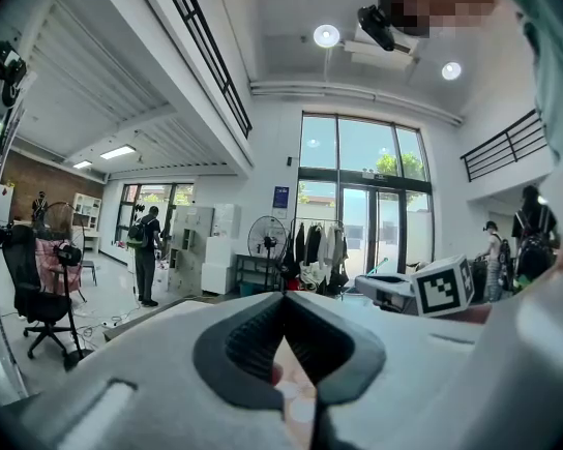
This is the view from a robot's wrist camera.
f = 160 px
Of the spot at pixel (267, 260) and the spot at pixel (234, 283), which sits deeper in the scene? The spot at pixel (234, 283)
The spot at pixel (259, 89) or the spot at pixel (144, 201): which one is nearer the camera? The spot at pixel (259, 89)
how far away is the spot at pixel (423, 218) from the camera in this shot ~3.01 m
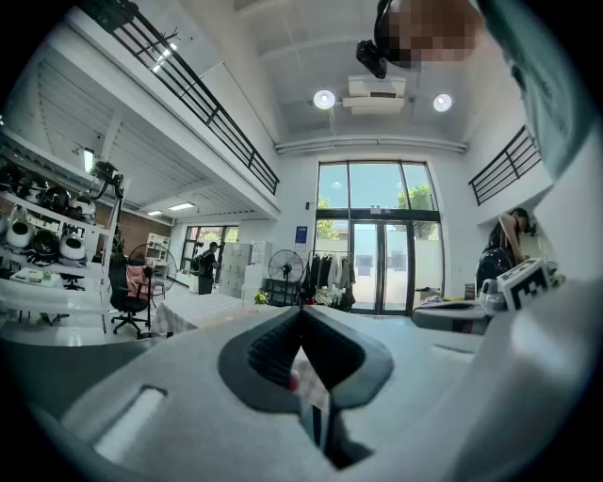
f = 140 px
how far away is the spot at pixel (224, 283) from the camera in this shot ~3.52 m
